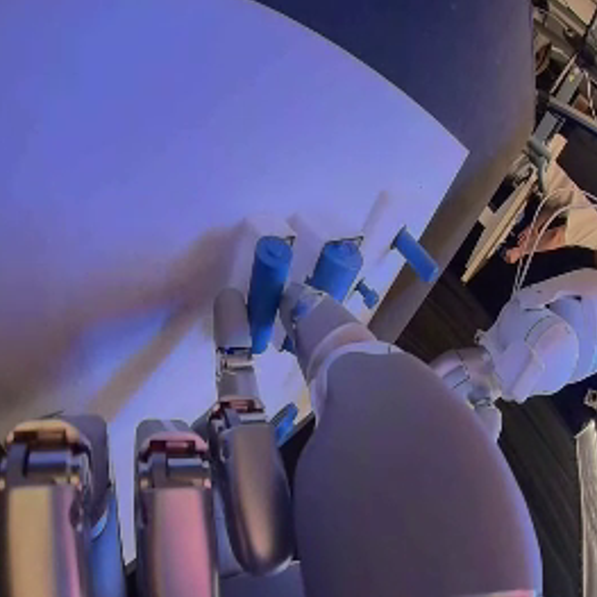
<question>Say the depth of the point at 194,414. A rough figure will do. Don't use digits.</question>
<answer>Nineteen centimetres.</answer>
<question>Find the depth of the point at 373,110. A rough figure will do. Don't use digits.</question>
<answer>Fifteen centimetres.</answer>
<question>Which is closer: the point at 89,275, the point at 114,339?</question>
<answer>The point at 89,275.</answer>
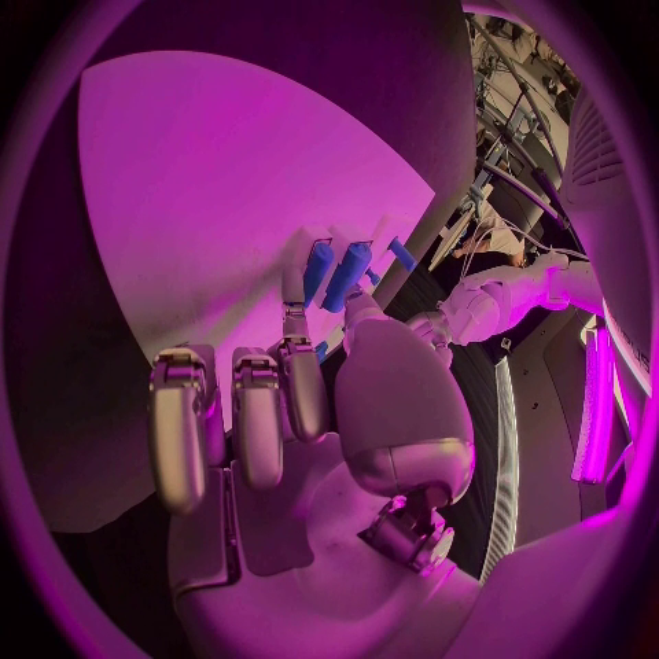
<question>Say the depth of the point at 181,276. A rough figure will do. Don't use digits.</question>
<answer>Eight centimetres.</answer>
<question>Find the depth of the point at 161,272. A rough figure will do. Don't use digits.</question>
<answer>Seven centimetres.</answer>
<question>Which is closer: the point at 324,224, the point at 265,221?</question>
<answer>The point at 265,221.</answer>
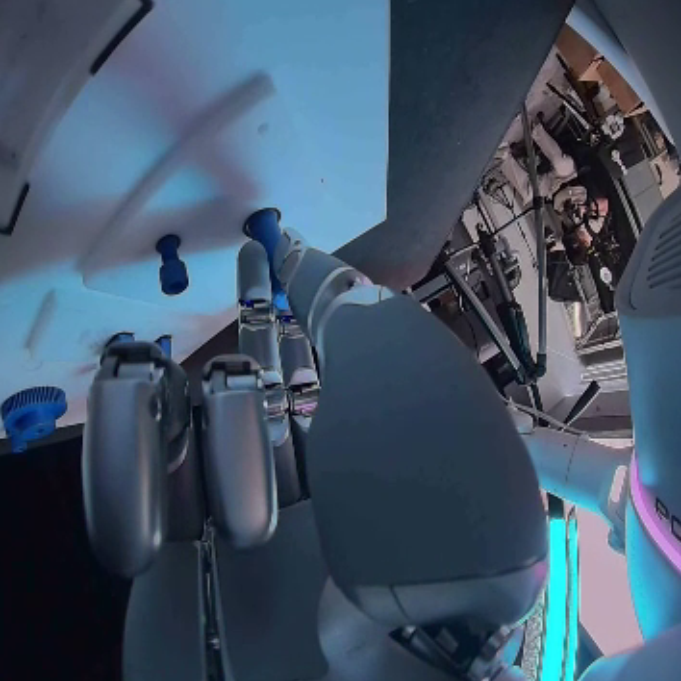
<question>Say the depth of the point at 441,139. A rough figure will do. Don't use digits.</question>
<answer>Sixteen centimetres.</answer>
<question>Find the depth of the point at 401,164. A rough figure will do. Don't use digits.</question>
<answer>Seventeen centimetres.</answer>
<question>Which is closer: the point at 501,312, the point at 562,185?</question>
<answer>The point at 501,312.</answer>
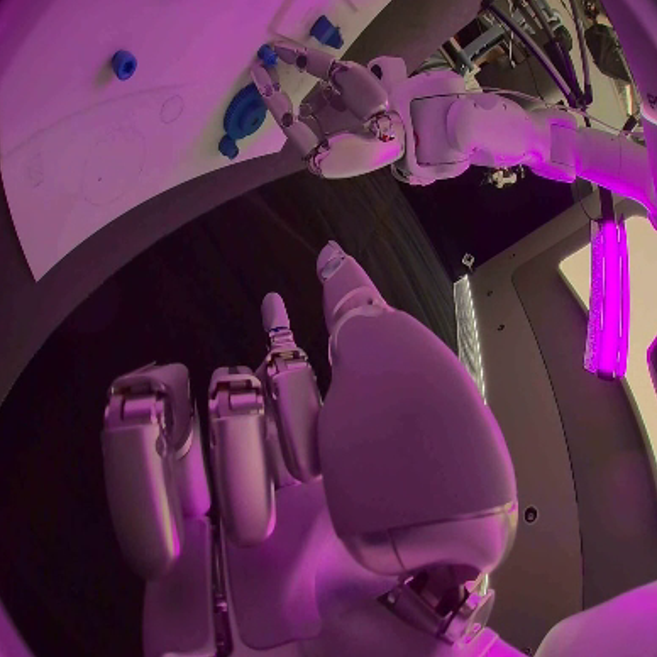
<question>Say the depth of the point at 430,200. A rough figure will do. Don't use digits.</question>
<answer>Two hundred forty-nine centimetres.</answer>
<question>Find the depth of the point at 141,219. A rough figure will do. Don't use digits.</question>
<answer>Twenty-one centimetres.</answer>
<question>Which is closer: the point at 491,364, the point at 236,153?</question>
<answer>The point at 236,153.</answer>
